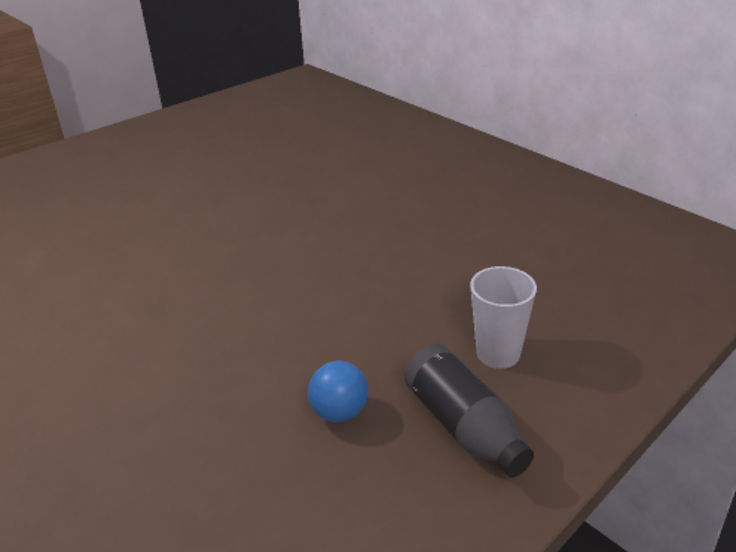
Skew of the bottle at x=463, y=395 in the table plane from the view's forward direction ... 28°
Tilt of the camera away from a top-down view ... 54°
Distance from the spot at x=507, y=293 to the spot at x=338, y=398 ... 213 millimeters
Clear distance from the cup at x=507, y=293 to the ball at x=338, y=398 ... 126 millimeters
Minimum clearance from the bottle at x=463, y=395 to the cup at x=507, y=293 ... 37 millimeters
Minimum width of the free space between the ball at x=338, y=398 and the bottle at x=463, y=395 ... 37 millimeters
